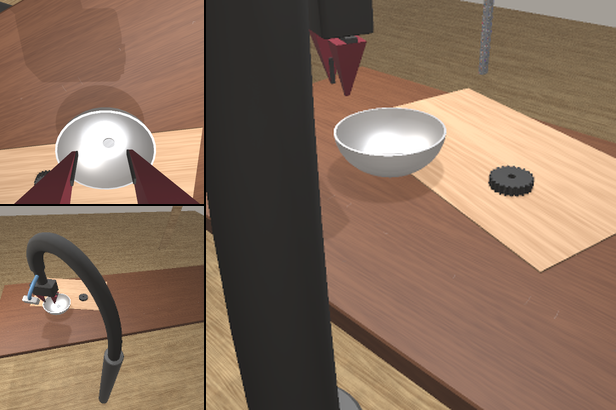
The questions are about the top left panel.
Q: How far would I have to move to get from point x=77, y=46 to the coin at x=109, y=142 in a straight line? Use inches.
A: Roughly 6.7 inches.
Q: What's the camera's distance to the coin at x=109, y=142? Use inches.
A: 10.9 inches or so.
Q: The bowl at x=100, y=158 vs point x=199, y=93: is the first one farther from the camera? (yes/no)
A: yes
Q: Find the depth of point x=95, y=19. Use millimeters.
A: I'd estimate 205 millimeters.
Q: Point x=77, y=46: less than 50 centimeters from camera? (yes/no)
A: yes
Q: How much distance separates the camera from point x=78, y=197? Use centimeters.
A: About 34.6 centimeters from the camera.
